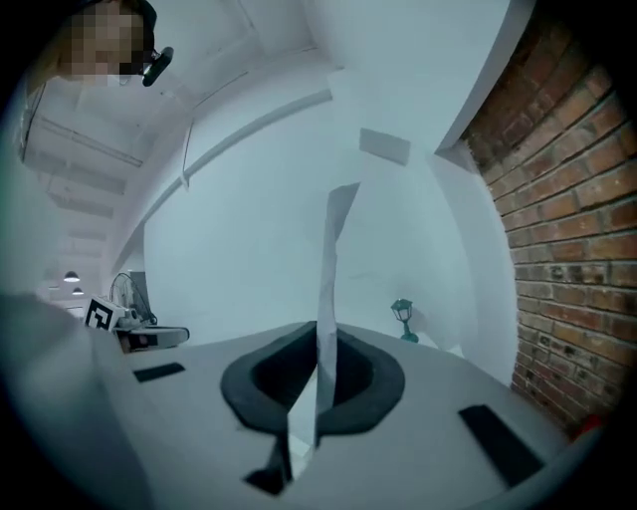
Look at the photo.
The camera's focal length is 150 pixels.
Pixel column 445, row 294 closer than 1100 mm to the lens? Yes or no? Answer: Yes.
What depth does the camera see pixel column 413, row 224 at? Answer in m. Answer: About 0.571 m from the camera.
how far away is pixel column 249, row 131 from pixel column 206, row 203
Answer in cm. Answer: They're about 57.9 cm apart.
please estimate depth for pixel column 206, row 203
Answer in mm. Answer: It's about 867 mm away.
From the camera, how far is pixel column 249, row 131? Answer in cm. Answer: It's 83.1 cm away.
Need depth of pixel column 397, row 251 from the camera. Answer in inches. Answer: Approximately 22.8 in.
